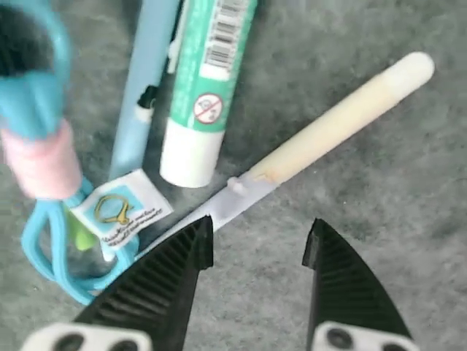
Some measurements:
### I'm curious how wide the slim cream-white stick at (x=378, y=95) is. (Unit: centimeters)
Maybe 1.2 centimeters.

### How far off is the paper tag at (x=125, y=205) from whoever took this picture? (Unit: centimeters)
I'd say 12.3 centimeters.

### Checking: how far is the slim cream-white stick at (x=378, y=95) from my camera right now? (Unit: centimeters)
Looks like 11.1 centimeters.

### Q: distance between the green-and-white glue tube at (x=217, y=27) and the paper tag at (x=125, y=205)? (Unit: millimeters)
approx 70 millimeters

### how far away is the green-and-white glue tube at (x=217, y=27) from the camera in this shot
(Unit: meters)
Approximately 0.096 meters.

